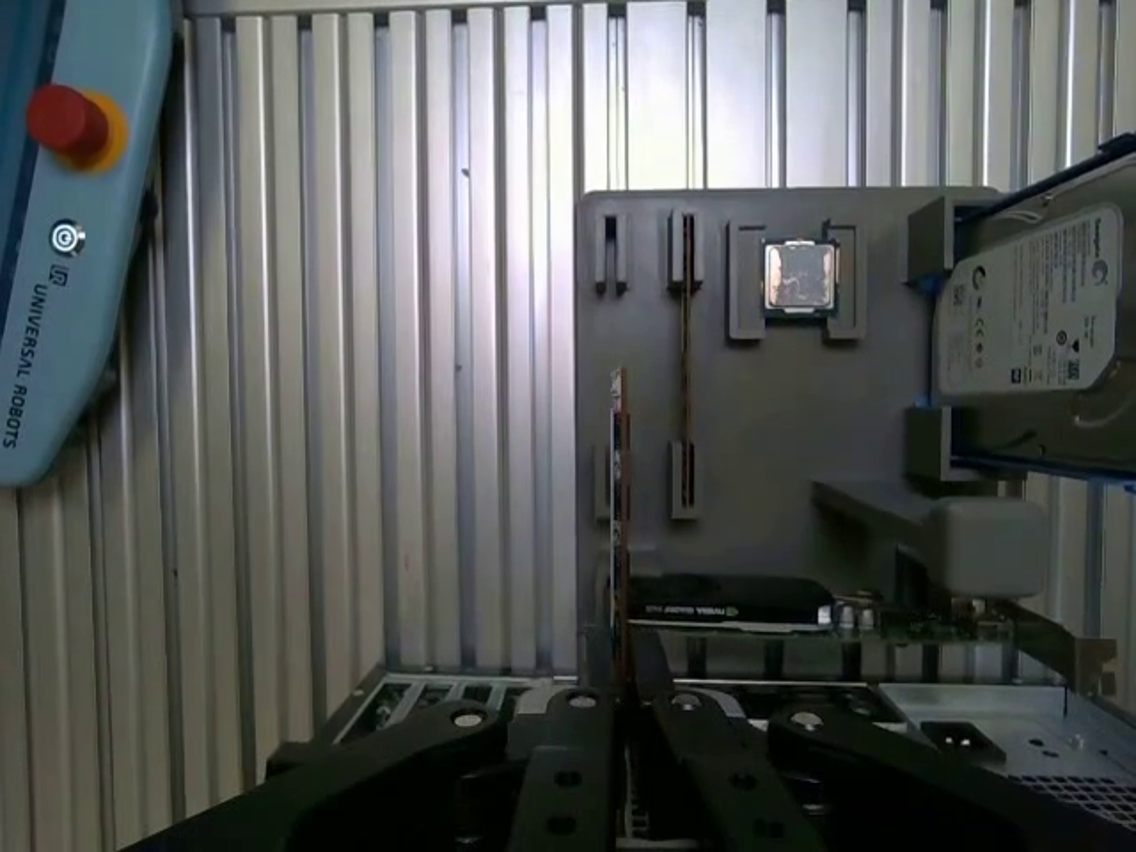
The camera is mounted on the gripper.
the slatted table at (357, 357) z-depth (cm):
36
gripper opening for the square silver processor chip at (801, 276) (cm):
3
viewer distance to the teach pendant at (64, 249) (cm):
32
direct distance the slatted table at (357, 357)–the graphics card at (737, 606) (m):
0.22
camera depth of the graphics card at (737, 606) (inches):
11
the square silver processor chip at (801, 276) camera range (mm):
327
